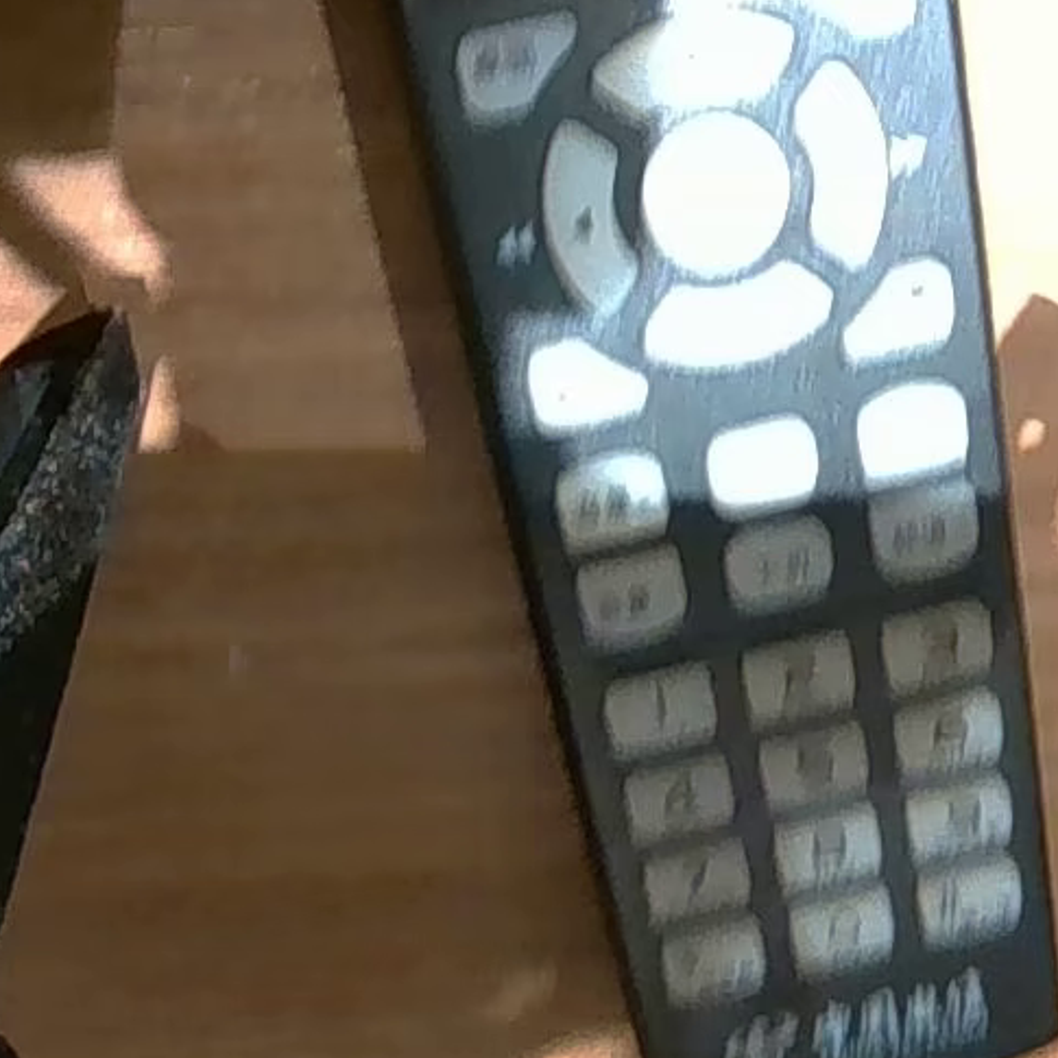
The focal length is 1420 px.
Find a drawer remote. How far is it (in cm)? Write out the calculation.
Pixel: (764, 491)
Endpoints: (508, 517), (998, 420)
Size in the image = √((998 - 508)² + (517 - 420)²) = 500 px
Physical size ≈ 5.2 cm
Depth = focal length · physical size / size in the image = 1420 · 5.2 / 500 = 14.8 cm
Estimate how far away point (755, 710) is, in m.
0.154
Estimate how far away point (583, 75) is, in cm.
13.1
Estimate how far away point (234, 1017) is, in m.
0.170
